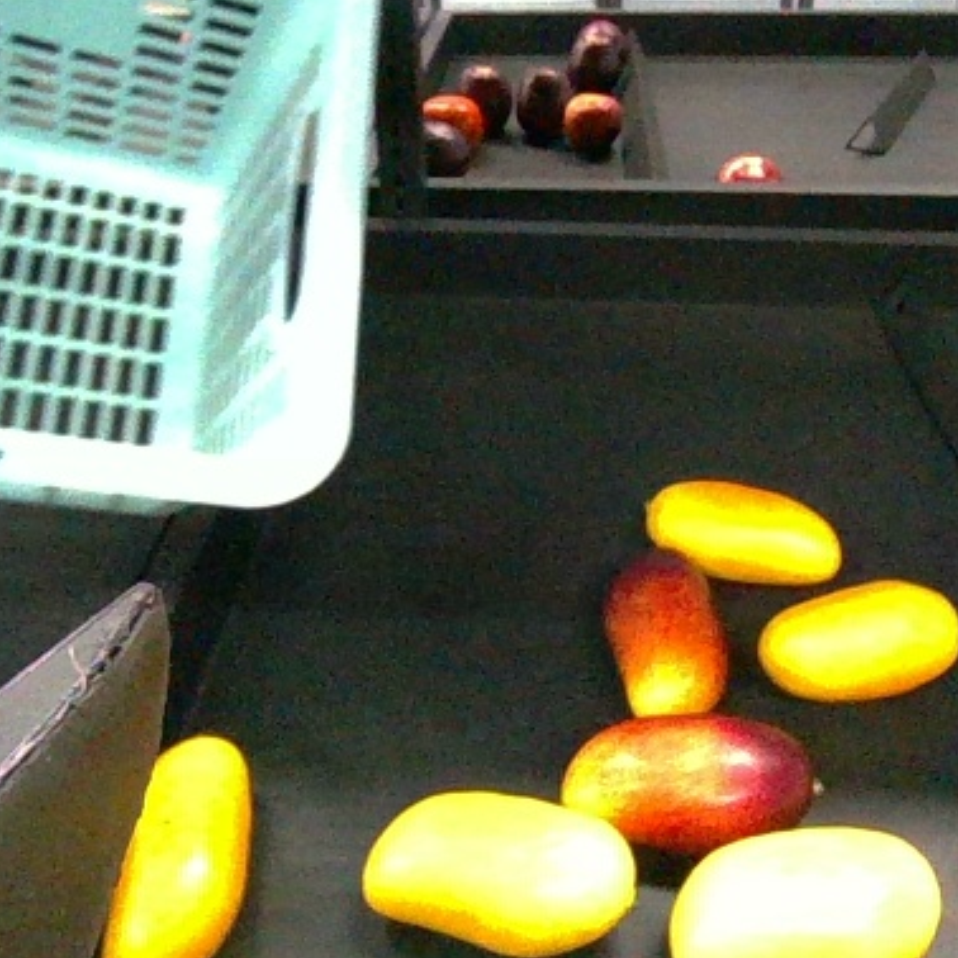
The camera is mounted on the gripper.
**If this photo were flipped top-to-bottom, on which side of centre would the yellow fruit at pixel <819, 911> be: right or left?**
right

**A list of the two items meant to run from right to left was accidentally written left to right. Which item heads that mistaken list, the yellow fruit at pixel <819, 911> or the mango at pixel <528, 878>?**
the mango

